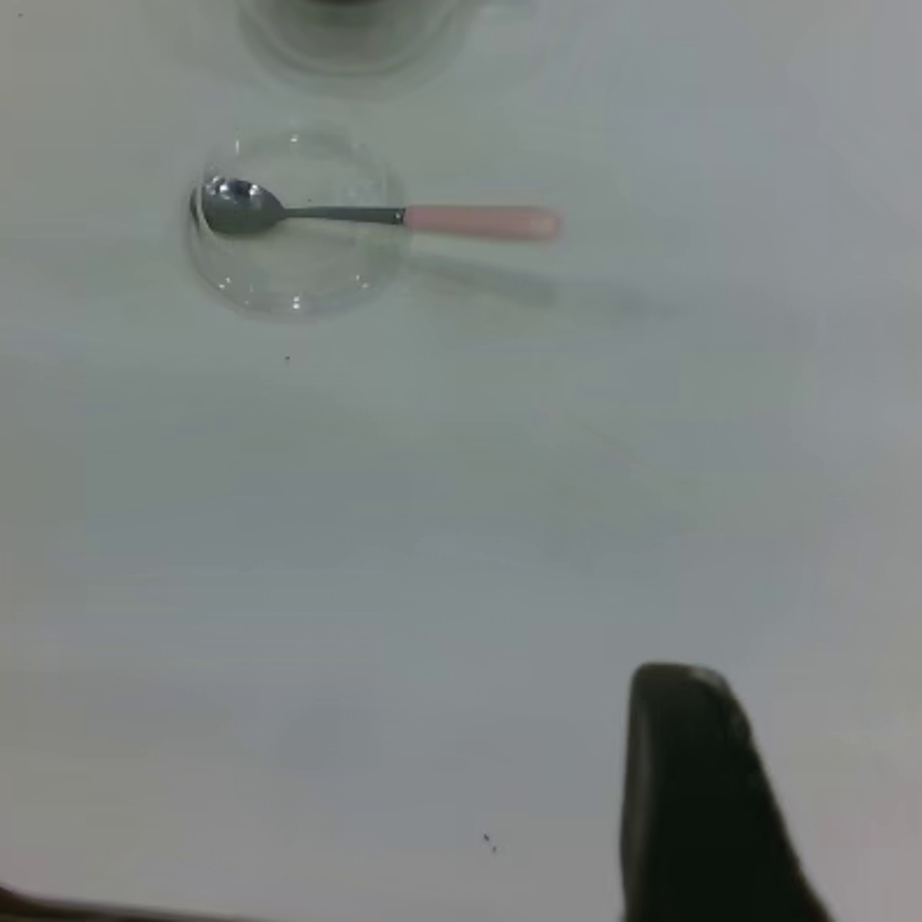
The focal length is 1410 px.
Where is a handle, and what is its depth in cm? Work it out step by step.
Pixel: (524, 225)
Edges: (404, 223), (559, 223)
Span in pixels = 559 - 404 = 155 px
Actual span ~ 6.1 cm
Depth = focal length * actual span / span in pixels = 1410 * 6.1 / 155 = 55.5 cm
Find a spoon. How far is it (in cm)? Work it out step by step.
Pixel: (235, 205)
Edges: (201, 203), (551, 238)
Span in pixels = sqrt((551 - 201)**2 + (238 - 203)**2) = 352 px
Actual span ~ 13.8 cm
Depth = focal length * actual span / span in pixels = 1410 * 13.8 / 352 = 55.3 cm
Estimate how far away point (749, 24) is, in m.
0.599
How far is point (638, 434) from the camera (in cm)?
51.1
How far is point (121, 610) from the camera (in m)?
0.482
